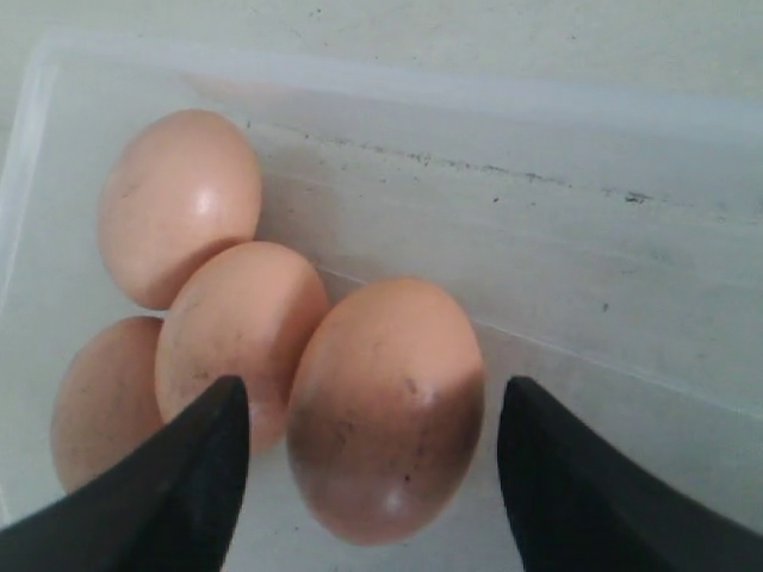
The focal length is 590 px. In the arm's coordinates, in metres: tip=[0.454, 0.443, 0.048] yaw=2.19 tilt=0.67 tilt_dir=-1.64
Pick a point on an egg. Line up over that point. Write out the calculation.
Egg: at (388, 406)
Spot straight below the gripper: (376, 416)
Gap right in the image ≈ 0.006 m
Gap up in the image ≈ 0.003 m
Image right, in the arm's axes = (cos(yaw), sin(yaw)) = (cos(2.19), sin(2.19)) = (-0.580, 0.814)
Image up, in the arm's axes = (-sin(yaw), cos(yaw)) = (-0.814, -0.580)
Move = gap right × image right + gap up × image up = 0.006 × (-0.580, 0.814) + 0.003 × (-0.814, -0.580) = (-0.006, 0.003) m
Goal = tip + move = (0.454, 0.443) + (-0.006, 0.003) = (0.448, 0.446) m
Distance to move = √((-0.006)² + 0.003²) = 0.007 m
Lined up already (within 0.02 m)? 0.007 < 0.02, so yes
